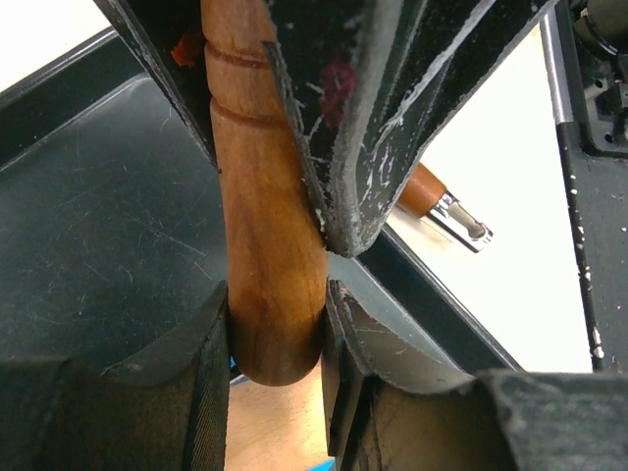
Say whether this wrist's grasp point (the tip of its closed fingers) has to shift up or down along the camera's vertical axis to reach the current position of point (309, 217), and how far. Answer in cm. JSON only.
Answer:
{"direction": "up", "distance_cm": 2.3}

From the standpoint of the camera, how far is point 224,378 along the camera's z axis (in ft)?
0.370

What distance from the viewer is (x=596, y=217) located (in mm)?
289

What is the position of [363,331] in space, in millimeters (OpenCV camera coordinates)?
(12, 23, 104)

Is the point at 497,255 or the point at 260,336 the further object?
the point at 497,255

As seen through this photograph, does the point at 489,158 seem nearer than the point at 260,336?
No

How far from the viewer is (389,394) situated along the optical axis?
6.7cm

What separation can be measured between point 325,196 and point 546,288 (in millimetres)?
237

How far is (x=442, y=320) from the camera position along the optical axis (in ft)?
0.753

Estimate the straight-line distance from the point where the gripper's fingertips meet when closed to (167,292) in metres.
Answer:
0.078

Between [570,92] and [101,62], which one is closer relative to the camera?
[101,62]

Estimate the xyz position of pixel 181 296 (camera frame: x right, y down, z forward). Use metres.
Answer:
(-0.064, 0.030, 0.200)

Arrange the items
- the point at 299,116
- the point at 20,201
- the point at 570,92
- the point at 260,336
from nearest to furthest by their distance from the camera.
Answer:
the point at 299,116 → the point at 260,336 → the point at 20,201 → the point at 570,92

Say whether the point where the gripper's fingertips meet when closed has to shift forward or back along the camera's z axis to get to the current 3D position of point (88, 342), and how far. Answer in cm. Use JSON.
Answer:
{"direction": "forward", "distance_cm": 3.5}

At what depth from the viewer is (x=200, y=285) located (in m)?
0.204

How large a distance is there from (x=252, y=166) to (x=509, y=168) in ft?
0.791

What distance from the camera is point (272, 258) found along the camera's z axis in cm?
9.7

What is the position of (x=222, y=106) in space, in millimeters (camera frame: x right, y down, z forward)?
(-18, -25, 79)

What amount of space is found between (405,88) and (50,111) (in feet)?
0.621

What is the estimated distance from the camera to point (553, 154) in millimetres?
293

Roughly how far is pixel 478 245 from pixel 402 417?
18.8 centimetres

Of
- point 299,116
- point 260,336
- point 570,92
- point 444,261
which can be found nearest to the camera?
point 299,116

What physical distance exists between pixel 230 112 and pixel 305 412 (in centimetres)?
16.8

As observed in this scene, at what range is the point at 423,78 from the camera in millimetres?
67

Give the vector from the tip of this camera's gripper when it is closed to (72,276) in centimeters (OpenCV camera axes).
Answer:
(-10.1, 0.0, 3.9)

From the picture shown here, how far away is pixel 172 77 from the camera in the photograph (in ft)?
0.269

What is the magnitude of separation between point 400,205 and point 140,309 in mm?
145
